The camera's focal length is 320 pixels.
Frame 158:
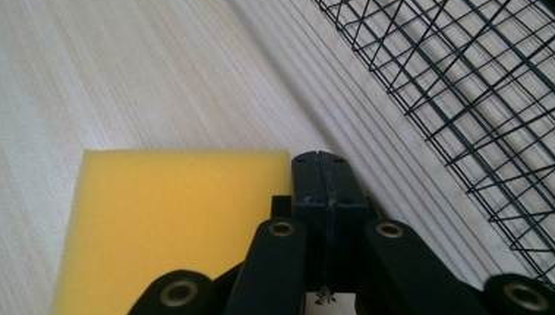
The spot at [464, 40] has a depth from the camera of 15 cm.
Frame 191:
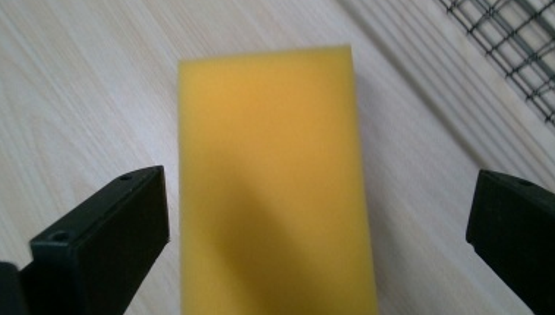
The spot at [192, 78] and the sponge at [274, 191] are 5 cm apart.
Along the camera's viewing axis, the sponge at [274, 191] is 12 cm out.
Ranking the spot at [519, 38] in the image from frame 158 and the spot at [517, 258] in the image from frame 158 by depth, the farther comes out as the spot at [519, 38] in the image from frame 158.
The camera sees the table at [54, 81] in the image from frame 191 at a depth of 17 cm.
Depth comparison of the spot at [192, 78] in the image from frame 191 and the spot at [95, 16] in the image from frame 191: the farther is the spot at [95, 16] in the image from frame 191.
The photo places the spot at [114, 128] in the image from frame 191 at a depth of 16 cm.
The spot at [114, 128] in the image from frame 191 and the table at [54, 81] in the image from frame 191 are 4 cm apart.
